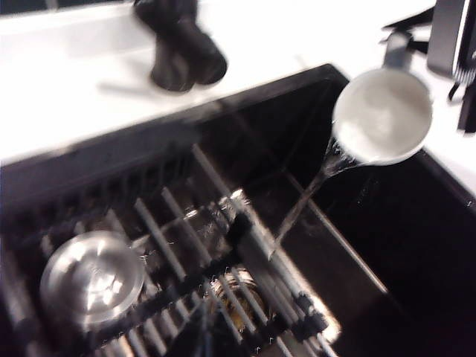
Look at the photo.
Query: need to line up on the faucet, how much each way
(Unit: inches) Number only. Use signs: + is right and up.
Result: -1.6, +1.1
Query: If the gripper moves 6 inches in the direction it points, is it still short of the faucet, or not? Answer yes or no.
Result: yes
